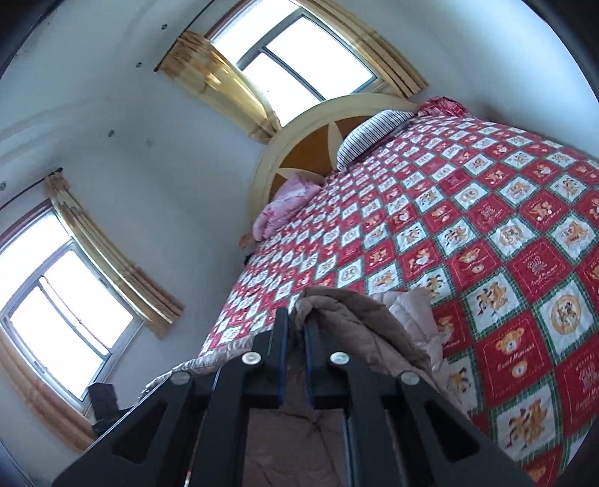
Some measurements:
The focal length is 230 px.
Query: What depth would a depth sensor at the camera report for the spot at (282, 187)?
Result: 187 cm
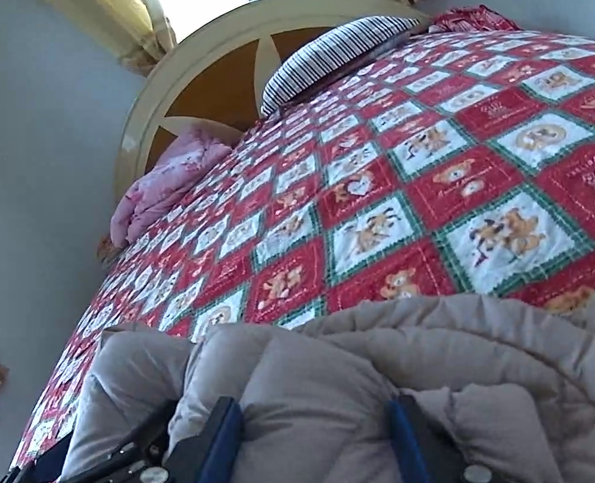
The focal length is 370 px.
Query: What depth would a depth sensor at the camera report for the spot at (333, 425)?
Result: 10 cm
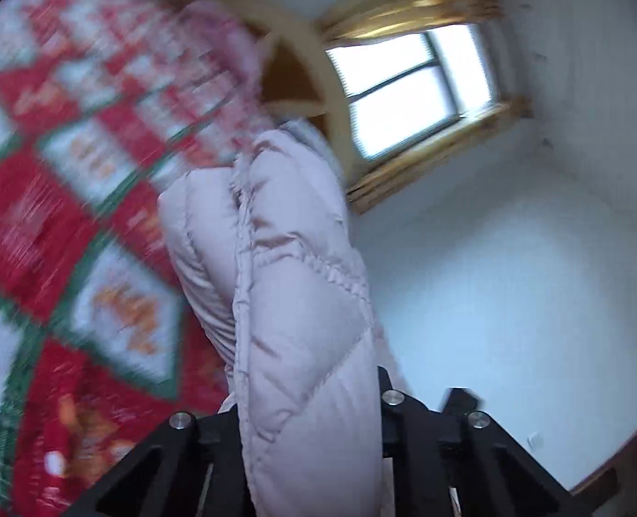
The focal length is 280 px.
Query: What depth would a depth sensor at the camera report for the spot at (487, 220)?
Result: 196 cm
